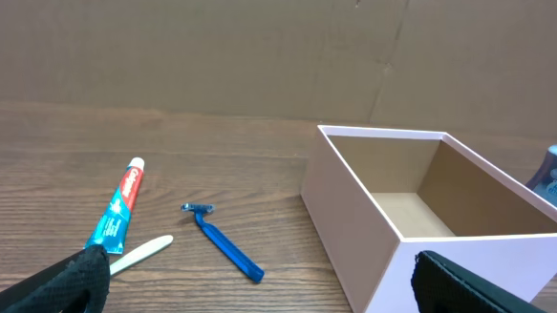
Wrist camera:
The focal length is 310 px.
Q1. With a barrier placed midway between the blue razor near x=255, y=273 and the toothpaste tube near x=108, y=235, which side of it in the image, right or left, would the arm reach to grab the blue razor near x=255, y=273?
(a) right
(b) left
A1. a

Q2. Tapping the toothpaste tube near x=108, y=235 on its right edge sends it which way, away from the centre or toward the centre of the image?
(a) toward the centre
(b) away from the centre
A2. b

